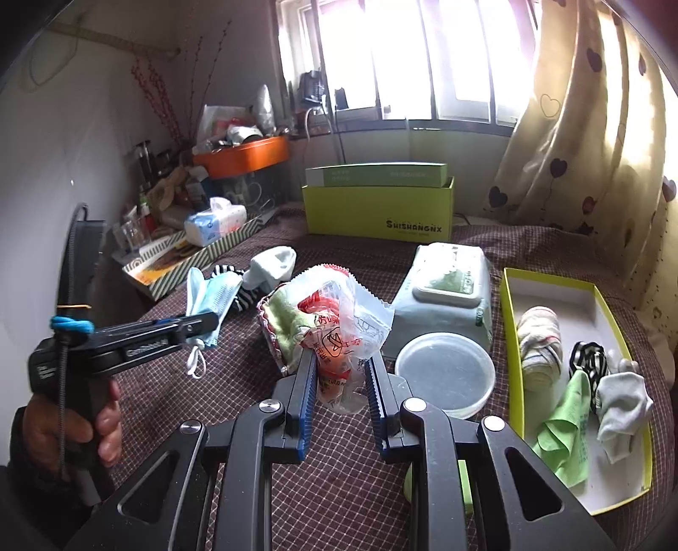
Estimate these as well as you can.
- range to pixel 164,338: 5.7in
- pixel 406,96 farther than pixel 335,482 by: 13.6in
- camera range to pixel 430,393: 5.8in
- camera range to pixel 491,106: 15.8in
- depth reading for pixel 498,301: 11.2in
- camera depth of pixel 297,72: 23.5in
